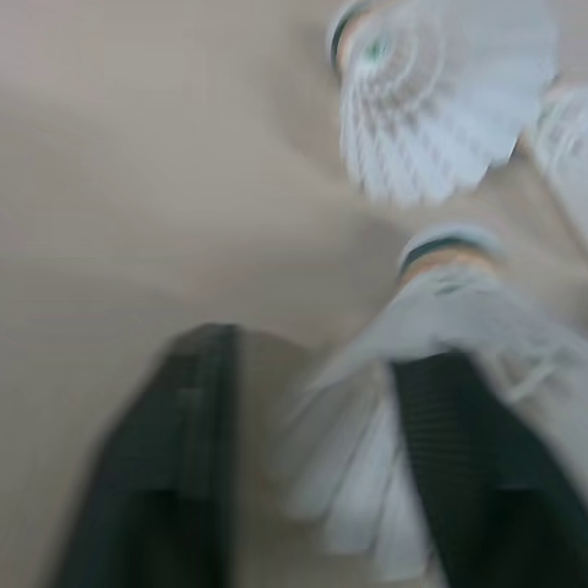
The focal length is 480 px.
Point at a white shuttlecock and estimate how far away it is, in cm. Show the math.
Location: (447, 79)
Edges: (341, 102), (540, 102)
Size in pixels = 540 − 341 = 199 px
Real size ≈ 6.7 cm
Depth = focal length × real size / size in pixels = 480 × 6.7 / 199 = 16.2 cm
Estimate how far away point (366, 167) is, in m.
0.151
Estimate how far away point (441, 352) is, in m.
0.089
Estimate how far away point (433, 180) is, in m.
0.145
